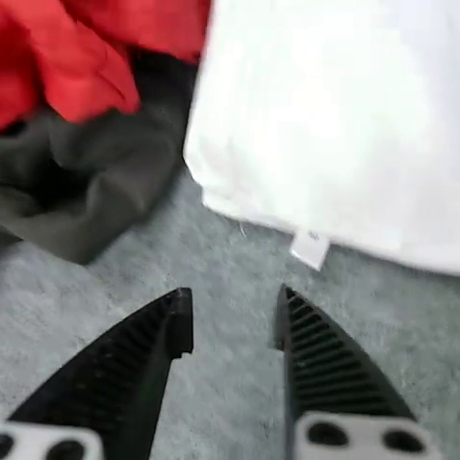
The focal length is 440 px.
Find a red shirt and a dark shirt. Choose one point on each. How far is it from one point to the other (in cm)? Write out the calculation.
Red shirt: at (34, 65), depth: about 16.1 cm
Dark shirt: at (72, 182), depth: about 19.9 cm
Offset in the image plane: about 3.9 cm
Depth offset = 19.9 - 16.1 = 3.8 cm
Straight-line distance = sqrt(offset in the image plane^2 + depth offset^2) = sqrt(3.9^2 + 3.8^2) = 5.4 cm
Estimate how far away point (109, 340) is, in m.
0.106
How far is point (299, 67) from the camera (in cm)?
20.4
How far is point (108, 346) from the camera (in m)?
0.104
